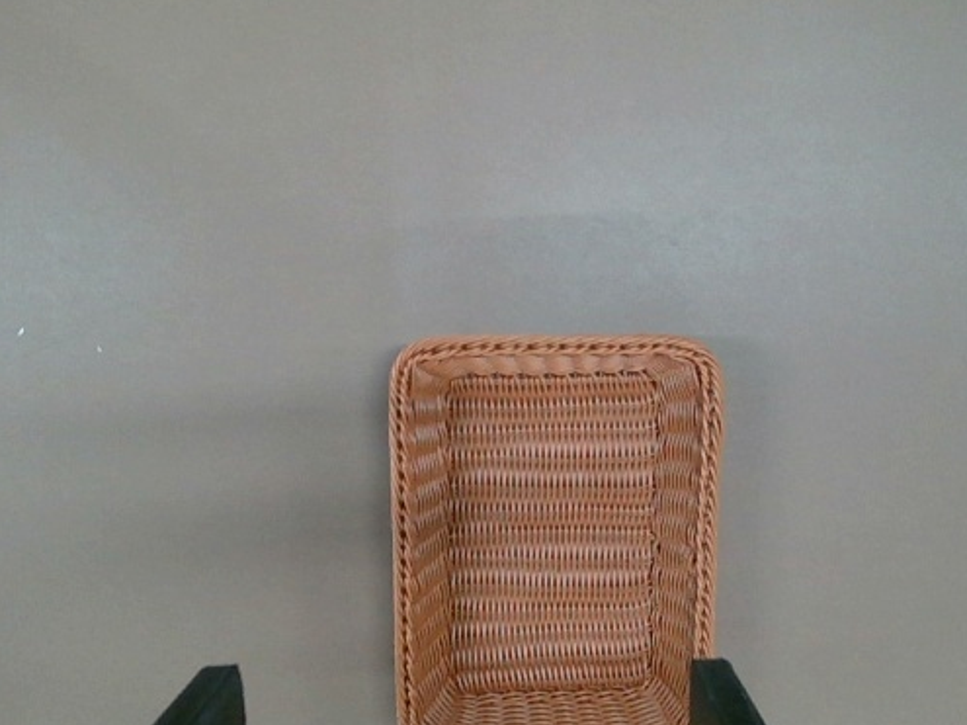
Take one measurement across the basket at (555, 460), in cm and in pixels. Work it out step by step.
Actual span ≈ 23.8 cm
Edge pixels: (395, 552), (714, 552)
Span in pixels = 714 - 395 = 319 px
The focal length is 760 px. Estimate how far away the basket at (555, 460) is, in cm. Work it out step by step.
Distance from the camera = focal length × actual span / span in pixels = 760 × 23.8 / 319 = 56.7 cm
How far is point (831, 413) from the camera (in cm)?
59.5
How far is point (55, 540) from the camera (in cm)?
61.8
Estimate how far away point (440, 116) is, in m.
0.570
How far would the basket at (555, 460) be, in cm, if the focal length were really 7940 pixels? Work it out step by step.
Distance from the camera = focal length × actual span / span in pixels = 7940 × 23.8 / 319 = 592.4 cm
